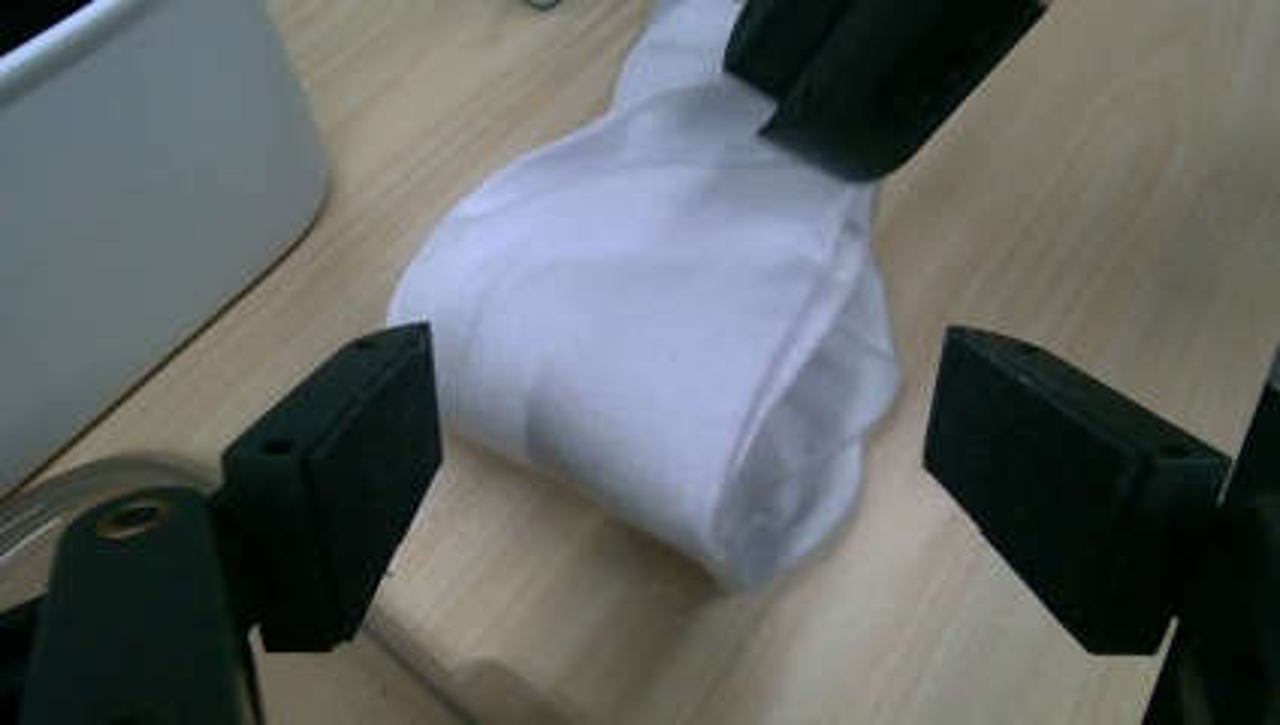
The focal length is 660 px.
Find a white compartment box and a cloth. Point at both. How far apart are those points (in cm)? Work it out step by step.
White compartment box: pixel (167, 173), depth ≈ 12.5 cm
Cloth: pixel (641, 282), depth ≈ 13.1 cm
Offset in the image plane ≈ 9.3 cm
Depth offset = 13.1 - 12.5 = 0.6 cm
Straight-line distance = sqrt(offset in the image plane^2 + depth offset^2) = sqrt(9.3^2 + 0.6^2) = 9.3 cm
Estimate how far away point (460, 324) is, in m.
0.119
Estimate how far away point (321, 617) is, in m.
0.070
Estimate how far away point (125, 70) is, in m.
0.107
